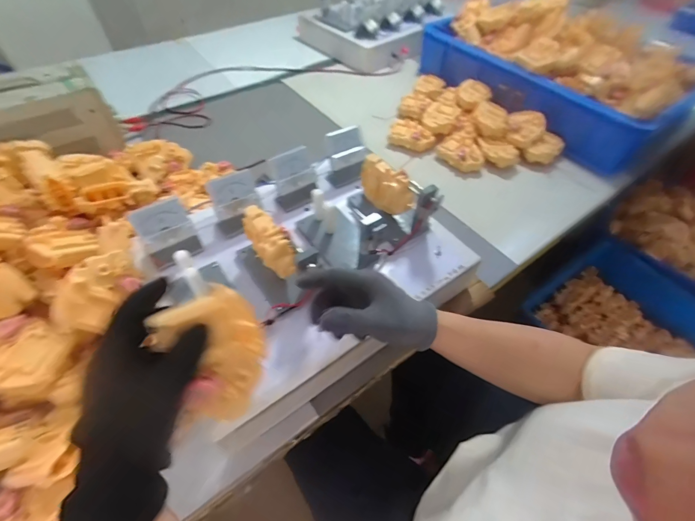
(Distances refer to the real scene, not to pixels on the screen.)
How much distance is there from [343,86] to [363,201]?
0.657 metres

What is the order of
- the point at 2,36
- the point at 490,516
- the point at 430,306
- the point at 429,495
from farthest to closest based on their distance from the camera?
1. the point at 2,36
2. the point at 429,495
3. the point at 430,306
4. the point at 490,516

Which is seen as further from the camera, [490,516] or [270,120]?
[270,120]

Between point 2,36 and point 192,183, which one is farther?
point 2,36

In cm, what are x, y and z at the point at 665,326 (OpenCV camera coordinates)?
(92.4, 19.1, 98.6)

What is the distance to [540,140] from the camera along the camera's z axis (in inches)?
27.99

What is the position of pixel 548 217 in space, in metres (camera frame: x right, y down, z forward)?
(0.463, -0.098, 0.782)

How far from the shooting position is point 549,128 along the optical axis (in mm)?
730

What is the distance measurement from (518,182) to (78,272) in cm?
75.9

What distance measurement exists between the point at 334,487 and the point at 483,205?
63.9 cm

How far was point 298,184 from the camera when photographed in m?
0.511

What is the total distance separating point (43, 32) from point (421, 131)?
2057 millimetres

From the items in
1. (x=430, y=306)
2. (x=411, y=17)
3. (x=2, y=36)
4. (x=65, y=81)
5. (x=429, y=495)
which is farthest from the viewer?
(x=2, y=36)

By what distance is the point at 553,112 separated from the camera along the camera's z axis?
28.24 inches

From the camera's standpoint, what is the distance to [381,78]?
100.1cm

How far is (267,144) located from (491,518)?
81.7 centimetres

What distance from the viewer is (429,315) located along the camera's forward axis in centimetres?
34.1

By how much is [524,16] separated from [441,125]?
1.126 ft

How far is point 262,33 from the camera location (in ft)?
3.643

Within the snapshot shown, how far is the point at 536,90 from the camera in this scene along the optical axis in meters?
0.731

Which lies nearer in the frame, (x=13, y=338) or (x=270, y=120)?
(x=13, y=338)

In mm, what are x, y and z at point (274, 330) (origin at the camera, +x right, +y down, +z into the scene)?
(-87, 83, 404)

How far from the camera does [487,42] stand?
840 mm
